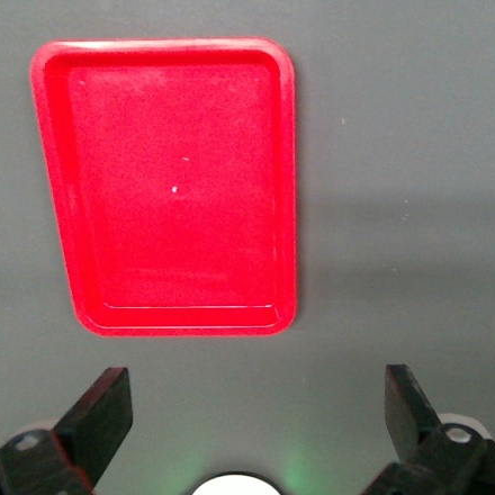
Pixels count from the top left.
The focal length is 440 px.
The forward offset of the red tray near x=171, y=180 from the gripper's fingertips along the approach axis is 338 mm.
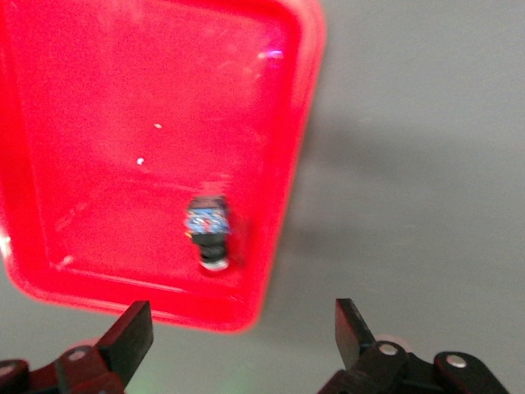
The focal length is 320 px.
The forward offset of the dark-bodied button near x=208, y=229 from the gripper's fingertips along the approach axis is 124 mm.
